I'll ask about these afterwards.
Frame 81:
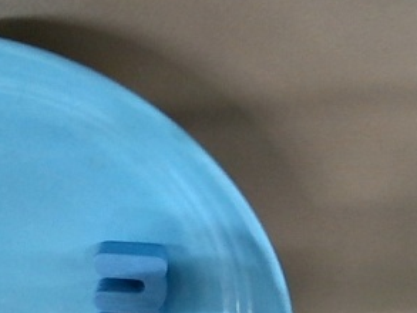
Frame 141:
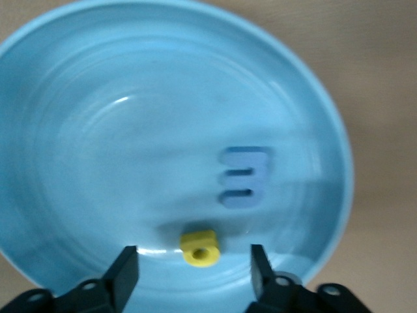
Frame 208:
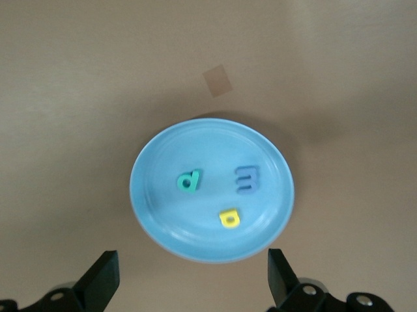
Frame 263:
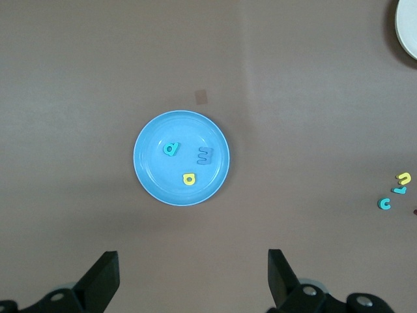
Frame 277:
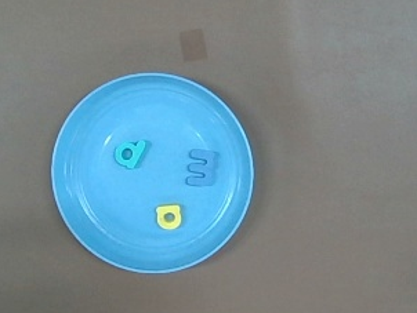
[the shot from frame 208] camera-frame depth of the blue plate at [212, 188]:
32.5 cm
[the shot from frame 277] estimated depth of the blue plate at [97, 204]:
54.6 cm
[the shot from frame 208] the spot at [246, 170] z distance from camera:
30.7 cm
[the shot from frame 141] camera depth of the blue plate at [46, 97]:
12.3 cm
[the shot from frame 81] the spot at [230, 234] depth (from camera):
16.7 cm
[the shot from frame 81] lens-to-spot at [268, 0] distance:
15.4 cm
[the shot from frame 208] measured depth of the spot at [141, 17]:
26.1 cm
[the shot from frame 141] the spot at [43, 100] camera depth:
12.4 cm
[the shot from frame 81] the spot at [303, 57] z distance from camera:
15.9 cm
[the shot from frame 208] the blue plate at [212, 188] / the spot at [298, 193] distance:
11.1 cm
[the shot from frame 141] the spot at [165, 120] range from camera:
13.3 cm
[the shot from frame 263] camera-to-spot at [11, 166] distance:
54.4 cm
